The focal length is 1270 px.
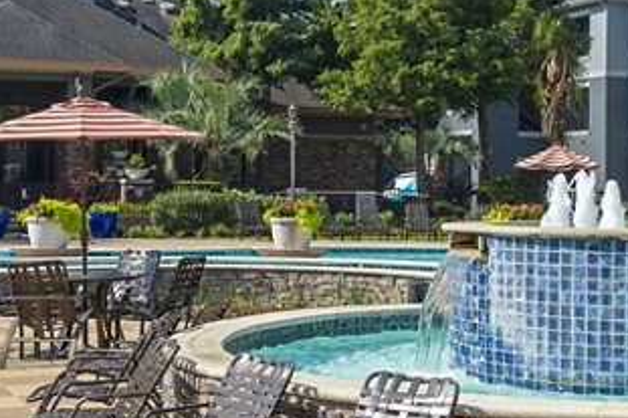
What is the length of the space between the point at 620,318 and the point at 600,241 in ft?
1.89

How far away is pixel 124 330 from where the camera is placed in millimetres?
15060

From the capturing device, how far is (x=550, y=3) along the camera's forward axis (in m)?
41.2

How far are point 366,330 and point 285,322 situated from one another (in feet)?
5.97

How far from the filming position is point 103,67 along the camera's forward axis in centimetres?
3354

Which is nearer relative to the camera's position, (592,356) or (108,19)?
(592,356)

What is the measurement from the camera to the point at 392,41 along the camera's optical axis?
3646cm

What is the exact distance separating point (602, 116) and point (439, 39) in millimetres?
10980

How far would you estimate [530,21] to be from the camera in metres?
38.8

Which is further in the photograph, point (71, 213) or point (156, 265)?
point (71, 213)

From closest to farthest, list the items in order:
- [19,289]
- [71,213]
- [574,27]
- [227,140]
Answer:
1. [19,289]
2. [71,213]
3. [227,140]
4. [574,27]

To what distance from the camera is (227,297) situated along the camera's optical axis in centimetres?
1790

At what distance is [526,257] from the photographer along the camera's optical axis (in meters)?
9.52

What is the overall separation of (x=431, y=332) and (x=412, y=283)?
600 cm

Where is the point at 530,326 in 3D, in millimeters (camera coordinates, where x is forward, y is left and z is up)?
(9496, -1625, -881)

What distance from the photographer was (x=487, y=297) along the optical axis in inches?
392

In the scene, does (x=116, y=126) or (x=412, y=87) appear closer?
(x=116, y=126)

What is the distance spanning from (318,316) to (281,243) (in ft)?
41.9

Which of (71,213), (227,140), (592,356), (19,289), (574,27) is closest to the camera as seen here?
(592,356)

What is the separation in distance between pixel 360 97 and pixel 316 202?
40.3 ft

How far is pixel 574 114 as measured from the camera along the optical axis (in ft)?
149

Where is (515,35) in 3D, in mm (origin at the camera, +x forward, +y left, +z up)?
(38596, -6181, 5315)

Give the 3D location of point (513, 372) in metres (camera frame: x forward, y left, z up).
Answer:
(9.62, -1.52, -1.25)
